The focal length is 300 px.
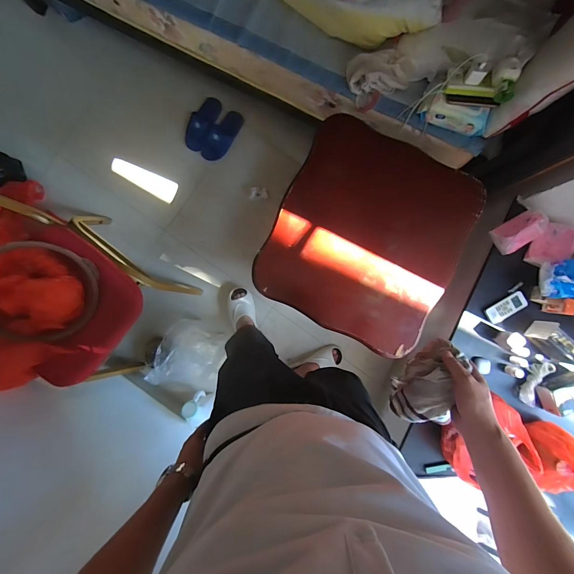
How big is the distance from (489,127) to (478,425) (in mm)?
906

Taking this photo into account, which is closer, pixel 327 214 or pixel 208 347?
pixel 327 214

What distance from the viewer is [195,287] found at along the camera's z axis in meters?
1.37

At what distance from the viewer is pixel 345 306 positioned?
86.0cm

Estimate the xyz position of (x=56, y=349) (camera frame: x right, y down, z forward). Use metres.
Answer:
(-0.661, 0.181, 0.876)

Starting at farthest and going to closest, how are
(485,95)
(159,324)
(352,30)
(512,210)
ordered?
1. (159,324)
2. (512,210)
3. (352,30)
4. (485,95)

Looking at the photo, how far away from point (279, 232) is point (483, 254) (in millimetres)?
710

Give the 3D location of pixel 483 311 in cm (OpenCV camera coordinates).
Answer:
(66.5, 8.2, 99.5)

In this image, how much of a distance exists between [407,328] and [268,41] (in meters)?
0.98

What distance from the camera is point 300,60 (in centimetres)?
97.4

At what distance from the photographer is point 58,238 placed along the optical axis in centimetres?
93.6

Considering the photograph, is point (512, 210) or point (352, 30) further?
point (512, 210)

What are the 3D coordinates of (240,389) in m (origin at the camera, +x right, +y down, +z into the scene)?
(-0.094, 0.210, 0.612)

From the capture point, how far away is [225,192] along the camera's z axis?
4.542 ft

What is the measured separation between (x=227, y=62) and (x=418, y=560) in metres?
1.36

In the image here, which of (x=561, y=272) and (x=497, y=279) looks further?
(x=497, y=279)

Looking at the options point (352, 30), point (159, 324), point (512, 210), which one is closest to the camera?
point (352, 30)

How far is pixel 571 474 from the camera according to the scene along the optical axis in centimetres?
81.2

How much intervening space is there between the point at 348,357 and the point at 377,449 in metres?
1.02

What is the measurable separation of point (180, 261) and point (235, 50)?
0.83 m

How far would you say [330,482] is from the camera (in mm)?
280

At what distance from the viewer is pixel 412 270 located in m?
0.85

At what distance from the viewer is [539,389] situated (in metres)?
0.96
